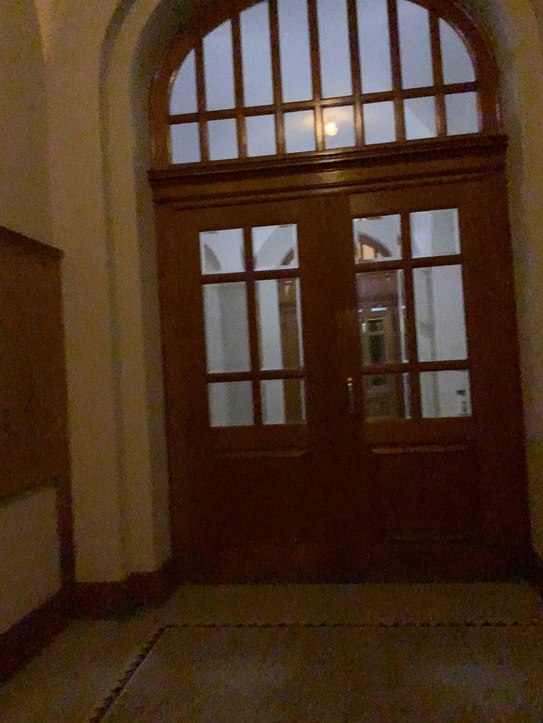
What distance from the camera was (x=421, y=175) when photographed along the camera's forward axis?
3998mm

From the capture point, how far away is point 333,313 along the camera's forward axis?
13.3 ft

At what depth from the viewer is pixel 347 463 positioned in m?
4.03

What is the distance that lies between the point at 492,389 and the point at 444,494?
0.75 m

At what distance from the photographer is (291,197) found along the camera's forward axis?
4.09 metres

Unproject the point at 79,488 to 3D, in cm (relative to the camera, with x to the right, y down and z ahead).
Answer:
(-115, 81, 363)

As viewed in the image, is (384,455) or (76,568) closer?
(76,568)

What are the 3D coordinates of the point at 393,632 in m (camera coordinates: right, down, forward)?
(0.66, 1.49, 3.21)

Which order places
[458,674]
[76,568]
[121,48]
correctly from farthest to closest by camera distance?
1. [121,48]
2. [76,568]
3. [458,674]

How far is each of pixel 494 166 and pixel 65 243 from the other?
278cm

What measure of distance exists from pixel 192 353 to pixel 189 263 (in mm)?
631

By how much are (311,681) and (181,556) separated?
159cm

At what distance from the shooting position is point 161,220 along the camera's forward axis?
4.17 meters

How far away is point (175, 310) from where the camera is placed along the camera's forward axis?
4.17 meters

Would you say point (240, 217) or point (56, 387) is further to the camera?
point (240, 217)

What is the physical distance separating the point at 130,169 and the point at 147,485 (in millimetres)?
2082

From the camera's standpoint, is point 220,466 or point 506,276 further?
point 220,466

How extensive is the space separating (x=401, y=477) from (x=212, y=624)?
4.95 ft

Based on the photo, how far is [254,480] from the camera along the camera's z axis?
410cm

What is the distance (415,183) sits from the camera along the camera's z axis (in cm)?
400

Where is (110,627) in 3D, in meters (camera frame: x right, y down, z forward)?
(-0.93, 1.59, 3.48)

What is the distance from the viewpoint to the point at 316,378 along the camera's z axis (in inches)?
160

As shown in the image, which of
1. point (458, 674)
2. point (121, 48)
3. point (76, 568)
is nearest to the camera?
point (458, 674)
